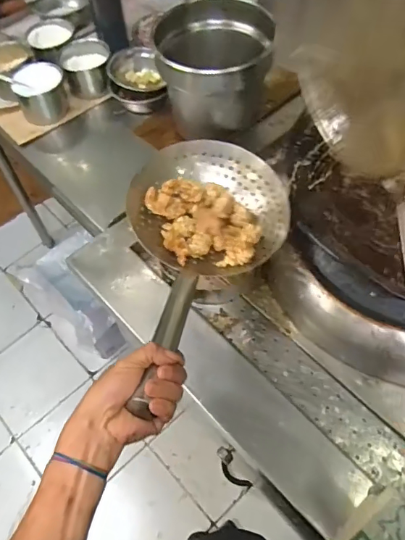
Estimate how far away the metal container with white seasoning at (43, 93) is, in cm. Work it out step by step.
Opposite edges: (40, 61), (41, 126)
True size ~ 14.6 cm
Size in the image = sqrt((41 - 40)**2 + (126 - 61)**2) = 65 px
Focal length ~ 470 px
Depth = focal length * true size / size in the image = 470 * 14.6 / 65 = 105.6 cm
